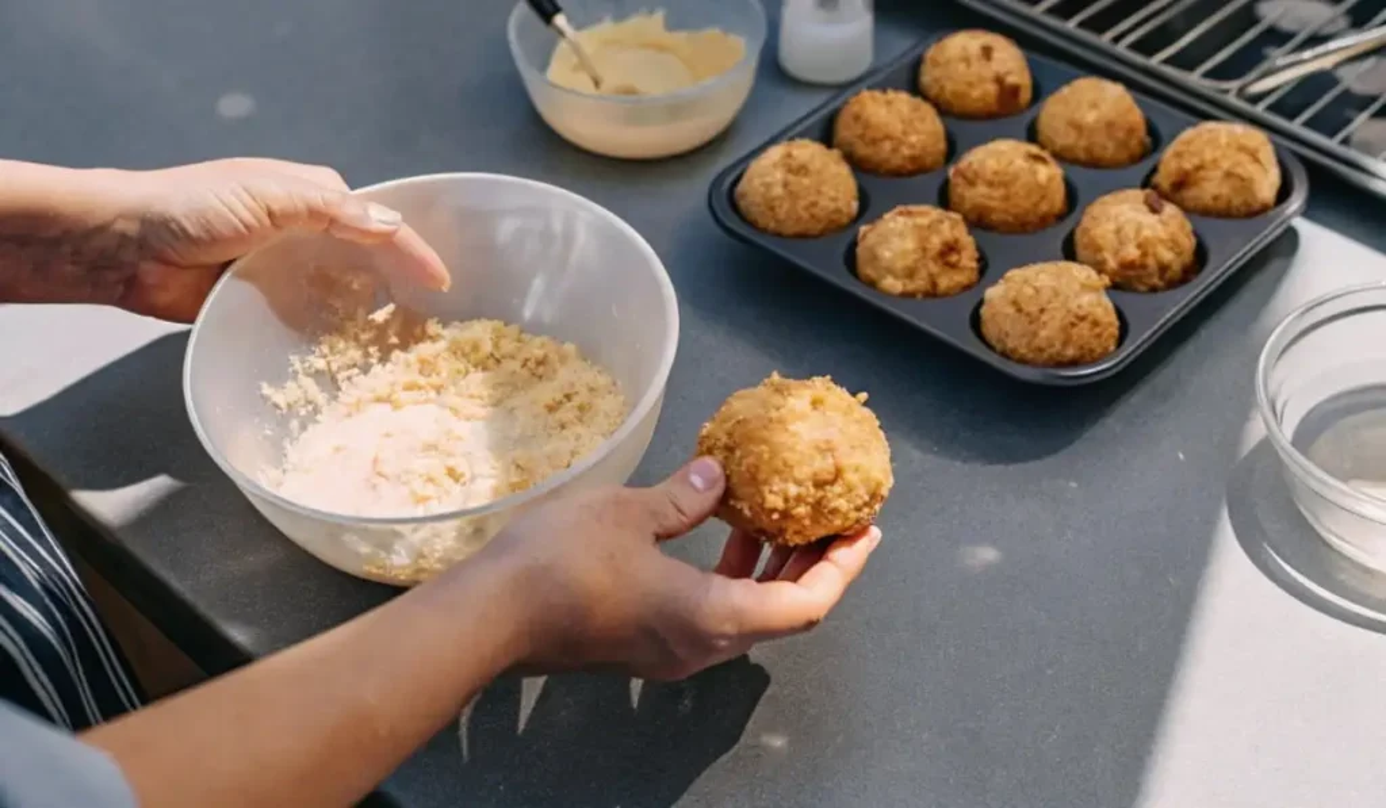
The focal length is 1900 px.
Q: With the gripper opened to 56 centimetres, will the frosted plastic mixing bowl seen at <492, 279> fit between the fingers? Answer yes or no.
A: yes
